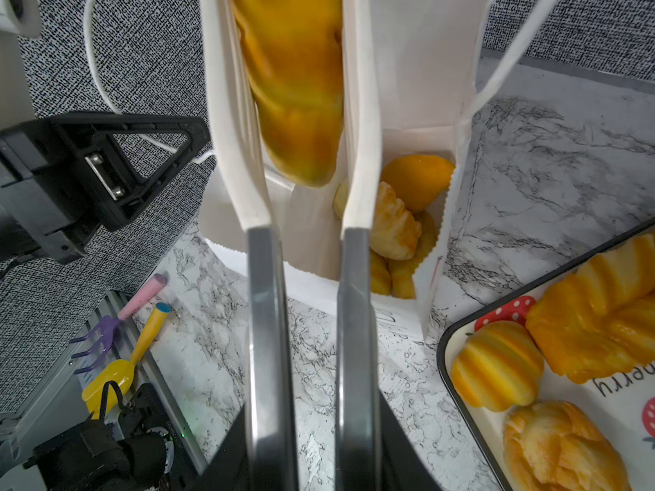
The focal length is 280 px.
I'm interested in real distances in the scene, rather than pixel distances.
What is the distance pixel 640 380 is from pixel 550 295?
0.10 m

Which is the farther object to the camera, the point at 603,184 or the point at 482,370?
the point at 603,184

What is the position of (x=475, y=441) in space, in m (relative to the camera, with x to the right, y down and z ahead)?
(0.147, 0.183, 0.286)

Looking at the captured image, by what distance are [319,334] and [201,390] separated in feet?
0.67

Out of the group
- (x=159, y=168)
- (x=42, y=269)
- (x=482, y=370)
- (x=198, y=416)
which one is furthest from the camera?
(x=42, y=269)

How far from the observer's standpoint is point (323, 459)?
0.34 m

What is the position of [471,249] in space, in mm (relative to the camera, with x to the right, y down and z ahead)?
(183, 4, 357)

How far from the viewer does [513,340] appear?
0.28m

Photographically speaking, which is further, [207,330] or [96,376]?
[96,376]

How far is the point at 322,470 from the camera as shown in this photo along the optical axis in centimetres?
33.5

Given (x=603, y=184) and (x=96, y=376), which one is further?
(x=96, y=376)

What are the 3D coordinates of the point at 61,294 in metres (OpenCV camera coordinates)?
(-0.493, 0.085, 0.495)

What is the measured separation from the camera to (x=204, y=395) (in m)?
0.41

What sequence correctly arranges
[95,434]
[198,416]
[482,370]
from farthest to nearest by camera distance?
[198,416] > [95,434] > [482,370]

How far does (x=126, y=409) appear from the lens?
1.390 ft

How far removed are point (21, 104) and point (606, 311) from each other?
0.47m

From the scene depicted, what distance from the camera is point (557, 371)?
270 mm

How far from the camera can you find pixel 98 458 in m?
0.30

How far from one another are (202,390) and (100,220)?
33.5cm

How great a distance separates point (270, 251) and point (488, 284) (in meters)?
0.34

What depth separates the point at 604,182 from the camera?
0.33 m

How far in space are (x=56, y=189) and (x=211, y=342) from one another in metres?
0.35

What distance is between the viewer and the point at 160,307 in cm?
45.7
